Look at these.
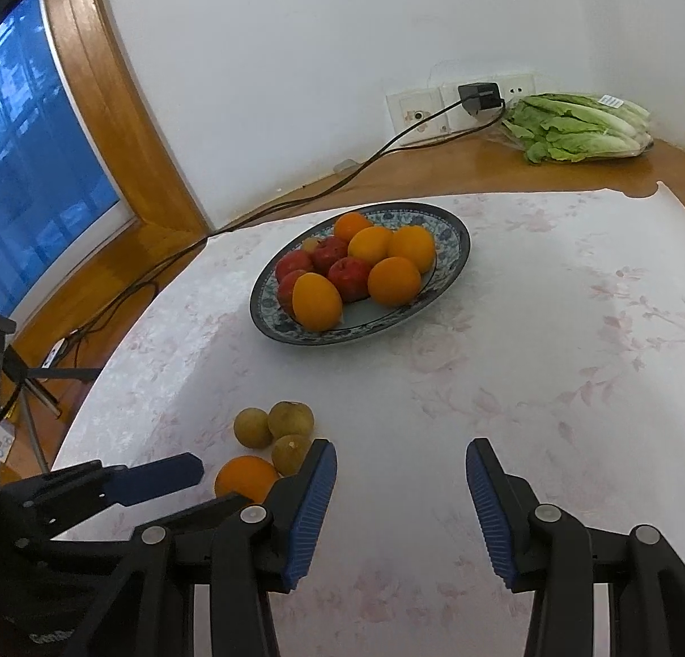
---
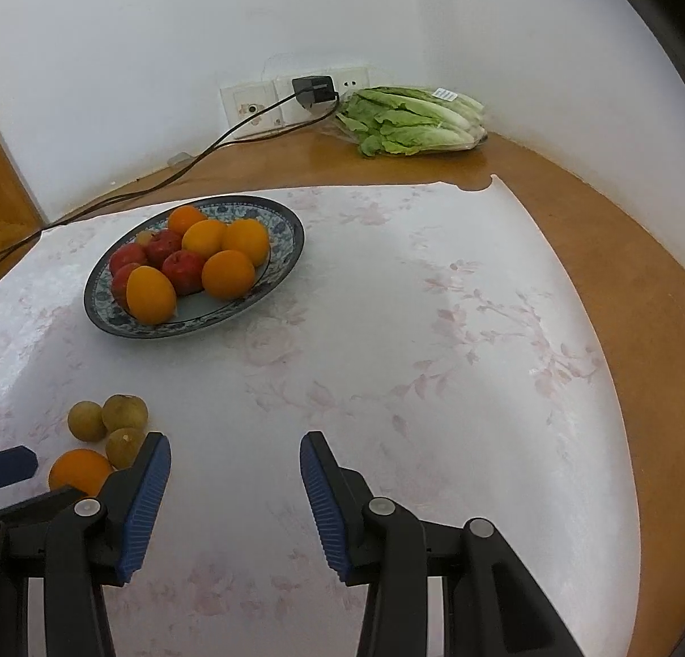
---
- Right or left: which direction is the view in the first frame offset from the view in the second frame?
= left
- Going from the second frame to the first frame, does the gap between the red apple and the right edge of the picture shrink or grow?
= shrink
